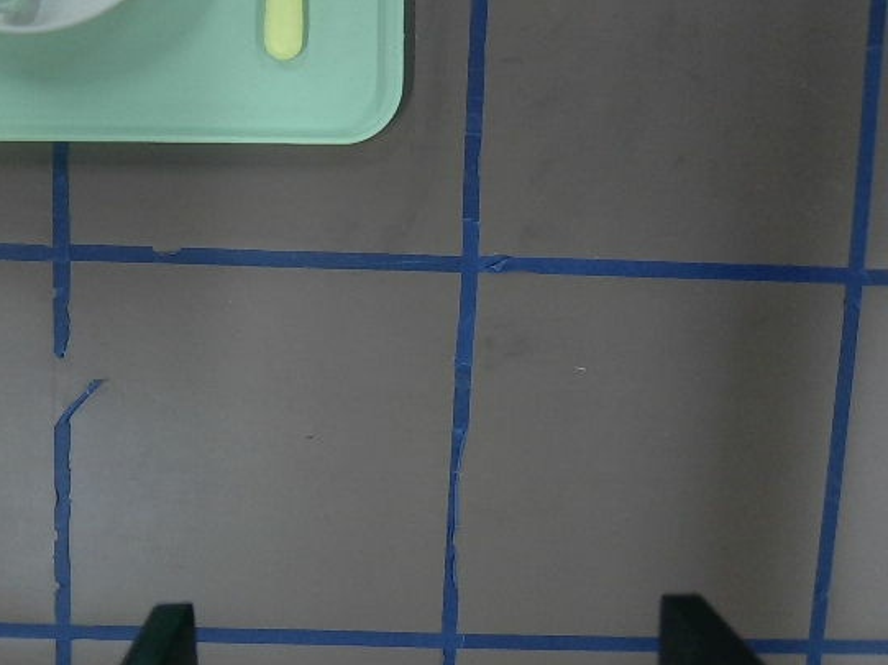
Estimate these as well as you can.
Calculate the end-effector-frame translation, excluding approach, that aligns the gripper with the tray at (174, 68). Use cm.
left: 12.5; up: 18.6
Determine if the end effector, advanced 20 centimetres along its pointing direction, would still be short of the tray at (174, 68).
Yes.
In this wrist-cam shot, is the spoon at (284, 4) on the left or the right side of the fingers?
left
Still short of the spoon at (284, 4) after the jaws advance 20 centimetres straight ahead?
Yes.
